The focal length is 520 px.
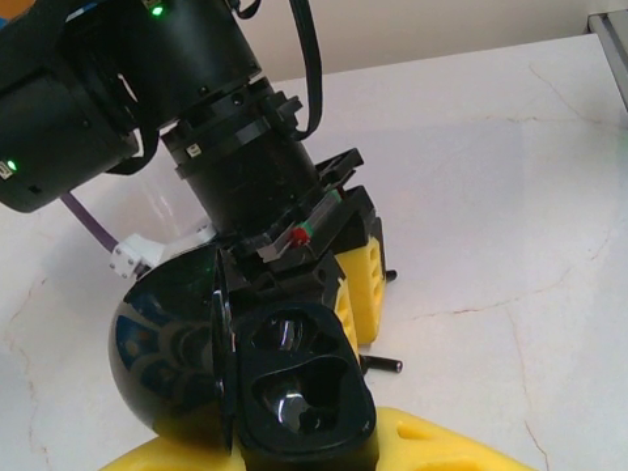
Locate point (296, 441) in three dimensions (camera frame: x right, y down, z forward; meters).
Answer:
(-0.002, 0.028, 0.069)

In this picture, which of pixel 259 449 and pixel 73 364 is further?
pixel 73 364

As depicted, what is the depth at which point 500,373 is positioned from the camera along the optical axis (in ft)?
0.863

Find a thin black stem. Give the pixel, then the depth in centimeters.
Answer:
(383, 361), 28.2 centimeters

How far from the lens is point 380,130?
517mm

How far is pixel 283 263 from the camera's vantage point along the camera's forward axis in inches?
8.52

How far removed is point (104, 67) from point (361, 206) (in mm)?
135

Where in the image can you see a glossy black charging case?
[304,407]

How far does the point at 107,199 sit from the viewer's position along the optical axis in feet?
1.806

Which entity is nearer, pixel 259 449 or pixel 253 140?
pixel 259 449

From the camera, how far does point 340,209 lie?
0.796 feet

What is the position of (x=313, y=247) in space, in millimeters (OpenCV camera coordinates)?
(0, 5, 215)

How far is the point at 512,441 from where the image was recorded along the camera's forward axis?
0.233 m

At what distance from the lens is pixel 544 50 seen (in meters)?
0.573

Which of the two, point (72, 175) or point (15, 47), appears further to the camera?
point (72, 175)

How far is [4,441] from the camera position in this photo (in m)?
0.309

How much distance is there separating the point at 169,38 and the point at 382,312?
0.196 meters

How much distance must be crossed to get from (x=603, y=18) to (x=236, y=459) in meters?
0.702

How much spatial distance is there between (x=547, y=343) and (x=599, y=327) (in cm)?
2.9
